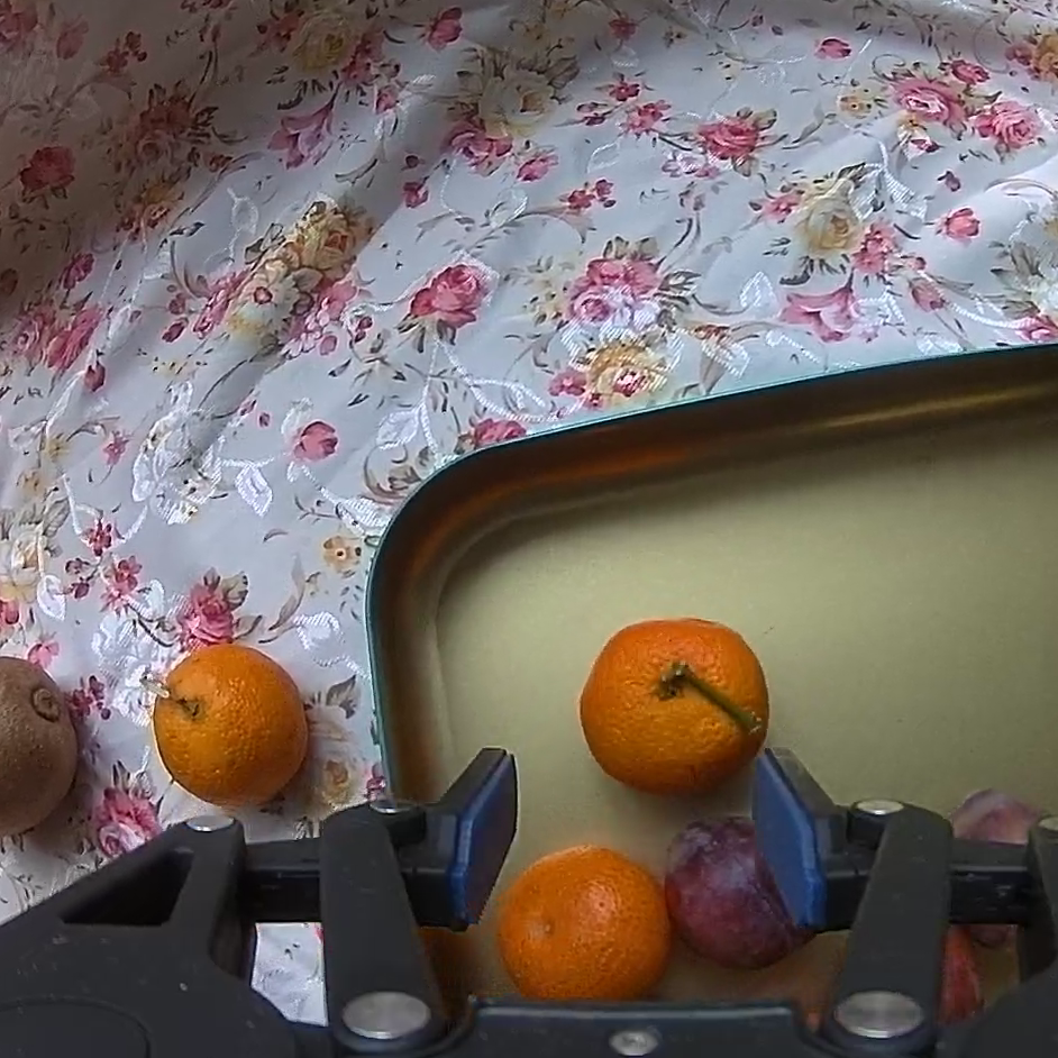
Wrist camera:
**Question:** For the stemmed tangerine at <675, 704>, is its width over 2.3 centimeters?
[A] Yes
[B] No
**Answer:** [A]

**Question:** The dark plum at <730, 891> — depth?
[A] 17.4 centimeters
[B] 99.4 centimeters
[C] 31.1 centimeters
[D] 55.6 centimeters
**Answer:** [A]

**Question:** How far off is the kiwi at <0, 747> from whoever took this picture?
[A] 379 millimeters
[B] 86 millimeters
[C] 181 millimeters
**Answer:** [C]

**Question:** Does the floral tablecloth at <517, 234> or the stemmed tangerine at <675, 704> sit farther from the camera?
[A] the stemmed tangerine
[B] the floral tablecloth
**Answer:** [B]

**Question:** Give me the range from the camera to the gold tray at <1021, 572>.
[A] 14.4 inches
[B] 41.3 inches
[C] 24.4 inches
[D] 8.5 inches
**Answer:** [D]

